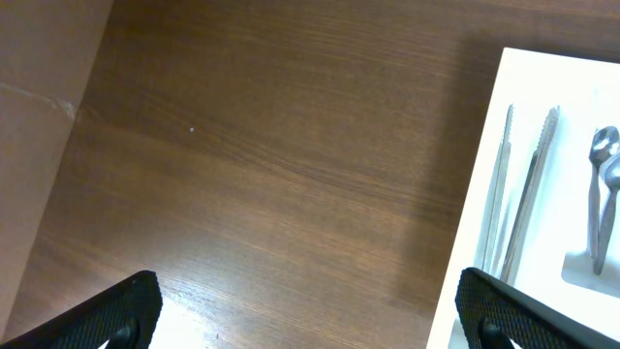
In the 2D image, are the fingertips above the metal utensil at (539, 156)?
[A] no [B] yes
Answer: [A] no
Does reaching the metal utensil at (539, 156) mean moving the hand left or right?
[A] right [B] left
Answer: [A] right
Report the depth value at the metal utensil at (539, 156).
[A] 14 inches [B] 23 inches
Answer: [A] 14 inches
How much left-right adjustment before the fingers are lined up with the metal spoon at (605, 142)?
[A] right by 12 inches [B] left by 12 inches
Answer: [A] right by 12 inches
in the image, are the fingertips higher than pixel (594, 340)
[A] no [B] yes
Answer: [B] yes
